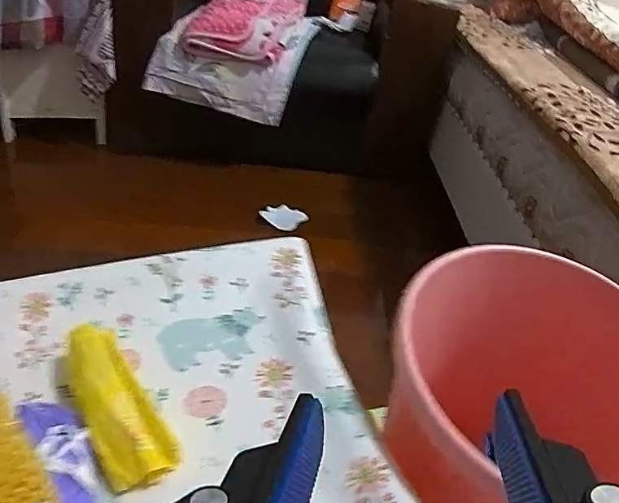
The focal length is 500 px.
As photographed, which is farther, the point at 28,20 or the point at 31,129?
the point at 31,129

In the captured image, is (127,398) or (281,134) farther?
(281,134)

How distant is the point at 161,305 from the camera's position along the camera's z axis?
0.314m

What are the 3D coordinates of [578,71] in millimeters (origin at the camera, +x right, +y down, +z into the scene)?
(629, -452, 1033)

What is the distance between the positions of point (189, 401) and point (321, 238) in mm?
946

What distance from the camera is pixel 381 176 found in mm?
1419

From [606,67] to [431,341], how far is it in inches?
39.67

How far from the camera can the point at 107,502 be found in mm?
213

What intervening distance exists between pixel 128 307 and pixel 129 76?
1.122 m

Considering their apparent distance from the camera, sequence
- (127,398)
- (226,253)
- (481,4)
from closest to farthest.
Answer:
(127,398) → (226,253) → (481,4)

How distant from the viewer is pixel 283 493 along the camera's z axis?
0.084 metres

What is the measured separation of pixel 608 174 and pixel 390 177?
0.842 meters

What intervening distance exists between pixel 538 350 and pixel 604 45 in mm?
966

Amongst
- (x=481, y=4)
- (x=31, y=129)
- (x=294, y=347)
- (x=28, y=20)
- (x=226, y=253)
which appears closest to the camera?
(x=294, y=347)

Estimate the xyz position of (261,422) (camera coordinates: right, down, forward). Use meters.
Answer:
(-0.028, 0.092, 0.262)

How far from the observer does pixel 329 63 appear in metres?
1.228

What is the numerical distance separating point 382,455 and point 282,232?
975 mm

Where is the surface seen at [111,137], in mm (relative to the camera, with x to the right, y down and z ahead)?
(-589, -329, 1364)

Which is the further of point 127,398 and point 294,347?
point 294,347

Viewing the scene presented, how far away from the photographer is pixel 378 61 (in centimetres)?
122.0

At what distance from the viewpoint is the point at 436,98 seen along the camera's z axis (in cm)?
127.6

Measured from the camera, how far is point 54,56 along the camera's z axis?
124.5 centimetres

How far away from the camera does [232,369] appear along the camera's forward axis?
288 millimetres
